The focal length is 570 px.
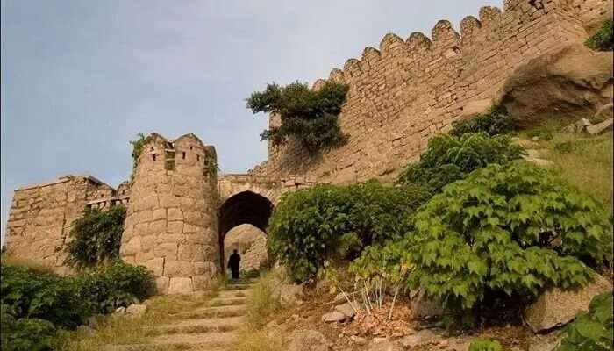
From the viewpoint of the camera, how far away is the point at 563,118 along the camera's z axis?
10.4 meters

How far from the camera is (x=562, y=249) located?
5.53 metres

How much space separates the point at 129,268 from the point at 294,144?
40.9 ft

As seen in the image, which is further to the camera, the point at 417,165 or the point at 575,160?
the point at 417,165

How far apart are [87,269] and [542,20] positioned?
12.3 metres

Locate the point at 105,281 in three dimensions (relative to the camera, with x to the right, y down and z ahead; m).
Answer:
(-3.17, 1.66, 8.92)

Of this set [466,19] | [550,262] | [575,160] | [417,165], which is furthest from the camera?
[466,19]

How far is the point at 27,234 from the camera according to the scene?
51.2 feet

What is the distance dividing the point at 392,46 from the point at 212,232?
32.2 ft

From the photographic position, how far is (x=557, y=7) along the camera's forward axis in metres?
13.3

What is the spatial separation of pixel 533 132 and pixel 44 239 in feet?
41.3

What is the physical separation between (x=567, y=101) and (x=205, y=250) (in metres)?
7.18

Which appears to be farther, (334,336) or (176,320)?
(176,320)

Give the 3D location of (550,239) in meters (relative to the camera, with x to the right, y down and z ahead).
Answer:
(2.47, 0.65, 5.75)

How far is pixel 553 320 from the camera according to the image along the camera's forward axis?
516 centimetres

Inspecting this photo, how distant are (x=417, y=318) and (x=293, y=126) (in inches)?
532

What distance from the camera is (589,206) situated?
5.16 m

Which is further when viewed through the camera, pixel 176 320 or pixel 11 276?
pixel 176 320

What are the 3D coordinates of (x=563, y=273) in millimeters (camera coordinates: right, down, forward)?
(2332, 889, 5148)

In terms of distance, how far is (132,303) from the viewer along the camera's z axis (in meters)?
8.99

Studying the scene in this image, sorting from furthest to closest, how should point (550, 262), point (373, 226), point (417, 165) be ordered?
point (417, 165) → point (373, 226) → point (550, 262)

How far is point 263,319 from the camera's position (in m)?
7.78

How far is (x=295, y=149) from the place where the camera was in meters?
21.3
